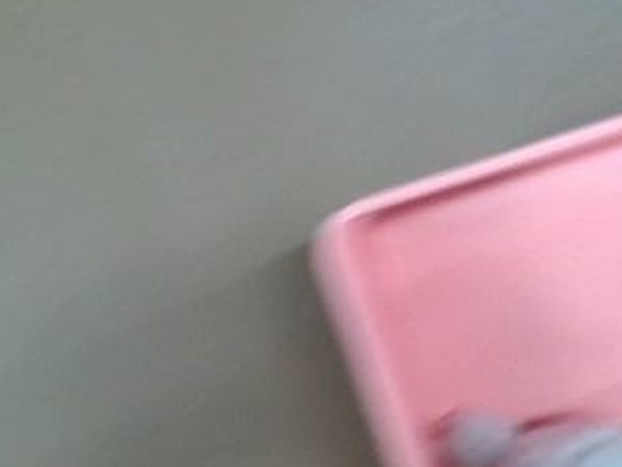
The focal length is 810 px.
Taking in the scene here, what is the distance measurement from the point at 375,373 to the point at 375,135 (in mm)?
121

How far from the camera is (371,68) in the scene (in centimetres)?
34.8

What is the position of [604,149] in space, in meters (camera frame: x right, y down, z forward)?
(0.125, -0.036, 0.340)

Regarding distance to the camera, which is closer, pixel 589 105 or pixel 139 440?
pixel 589 105

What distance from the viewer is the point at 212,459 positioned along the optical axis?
37.5 cm

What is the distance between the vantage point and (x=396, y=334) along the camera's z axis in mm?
352

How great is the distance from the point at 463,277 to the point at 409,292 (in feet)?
0.082

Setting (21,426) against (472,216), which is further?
(21,426)

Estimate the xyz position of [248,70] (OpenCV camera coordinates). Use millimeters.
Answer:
(-25, -67, 354)

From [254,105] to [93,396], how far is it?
0.150 meters

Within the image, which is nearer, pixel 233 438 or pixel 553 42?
pixel 553 42

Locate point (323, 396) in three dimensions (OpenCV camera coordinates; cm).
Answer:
(0.6, 7.4, 36.6)

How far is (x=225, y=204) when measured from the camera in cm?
36.1

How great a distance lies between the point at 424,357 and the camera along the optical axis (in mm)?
359

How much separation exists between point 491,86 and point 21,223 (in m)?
0.209

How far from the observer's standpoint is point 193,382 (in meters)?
0.371

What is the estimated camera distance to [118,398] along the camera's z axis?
0.376 m

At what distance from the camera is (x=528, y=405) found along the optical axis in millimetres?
357

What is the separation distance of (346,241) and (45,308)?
0.554ft

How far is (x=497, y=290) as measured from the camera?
1.157 ft

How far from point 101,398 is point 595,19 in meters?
0.272
